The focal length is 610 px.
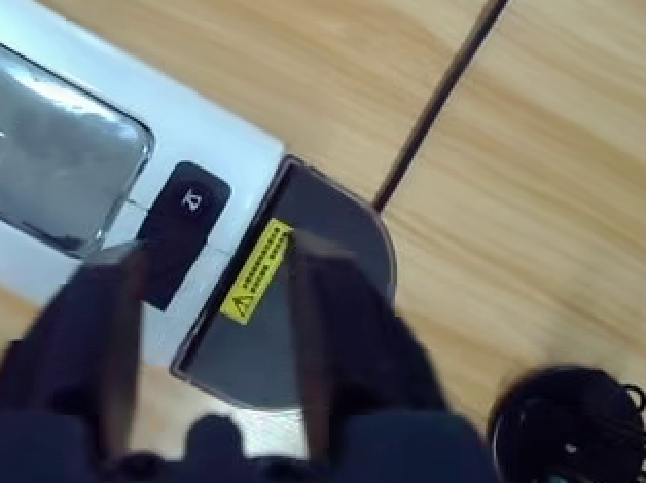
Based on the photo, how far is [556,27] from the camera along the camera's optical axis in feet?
1.536

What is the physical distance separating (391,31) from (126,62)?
269 millimetres

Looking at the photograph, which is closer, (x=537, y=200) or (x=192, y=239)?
(x=192, y=239)

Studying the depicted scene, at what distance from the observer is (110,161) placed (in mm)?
189

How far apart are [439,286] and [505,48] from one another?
6.74 inches

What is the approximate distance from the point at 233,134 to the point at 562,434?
13.72 inches

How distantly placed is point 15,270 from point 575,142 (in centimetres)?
39.7

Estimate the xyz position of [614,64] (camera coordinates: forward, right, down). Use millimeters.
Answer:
(476, 200, -123)

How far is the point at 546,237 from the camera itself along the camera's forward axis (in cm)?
46.3

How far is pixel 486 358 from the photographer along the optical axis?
452 millimetres

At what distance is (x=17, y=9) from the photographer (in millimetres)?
202

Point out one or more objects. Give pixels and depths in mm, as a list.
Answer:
- top button (192,200): 194 mm

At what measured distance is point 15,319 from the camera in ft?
1.256

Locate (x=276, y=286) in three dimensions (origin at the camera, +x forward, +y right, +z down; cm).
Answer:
(25.3, -1.9, 1.9)

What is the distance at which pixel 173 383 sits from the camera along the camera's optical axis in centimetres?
40.4

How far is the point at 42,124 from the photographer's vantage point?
18.6cm

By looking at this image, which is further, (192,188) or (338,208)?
(338,208)

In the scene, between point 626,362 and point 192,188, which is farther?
point 626,362
